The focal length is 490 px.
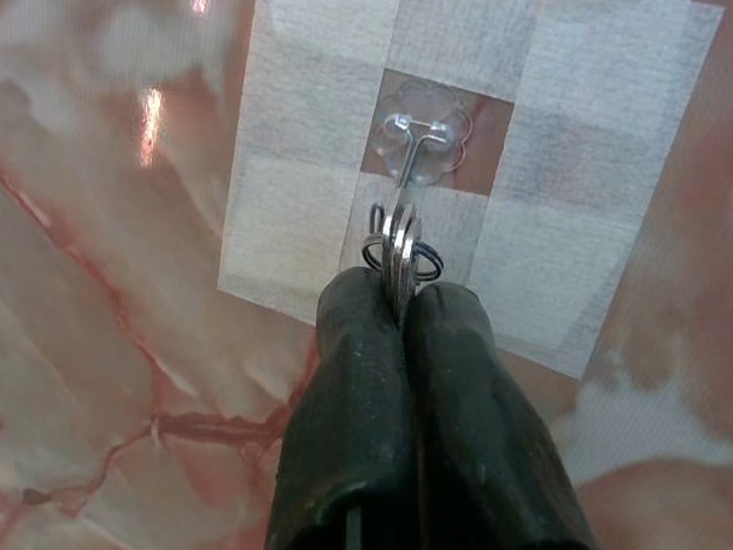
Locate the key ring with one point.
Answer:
[398, 245]

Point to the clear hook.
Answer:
[421,142]

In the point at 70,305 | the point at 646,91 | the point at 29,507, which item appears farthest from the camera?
the point at 29,507

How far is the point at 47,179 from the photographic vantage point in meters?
0.147

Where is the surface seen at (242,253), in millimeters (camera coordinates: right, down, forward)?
(-35, -6, 139)

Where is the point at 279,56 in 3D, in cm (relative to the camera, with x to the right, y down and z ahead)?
(-2.1, -5.4, 11.8)

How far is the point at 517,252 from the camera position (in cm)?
12.0

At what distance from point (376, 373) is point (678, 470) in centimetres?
10.8

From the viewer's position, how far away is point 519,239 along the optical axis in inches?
4.69

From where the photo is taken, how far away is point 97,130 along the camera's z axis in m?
0.137

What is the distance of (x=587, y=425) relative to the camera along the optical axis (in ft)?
0.432

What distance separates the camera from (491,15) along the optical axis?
0.105 m

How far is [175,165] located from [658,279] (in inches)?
5.05

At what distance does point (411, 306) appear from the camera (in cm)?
10.4

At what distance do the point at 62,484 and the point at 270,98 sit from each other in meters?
0.177

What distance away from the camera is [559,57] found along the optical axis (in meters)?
0.105

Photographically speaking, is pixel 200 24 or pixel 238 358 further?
pixel 238 358

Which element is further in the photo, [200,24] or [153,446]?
[153,446]

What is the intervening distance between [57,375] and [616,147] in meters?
0.191
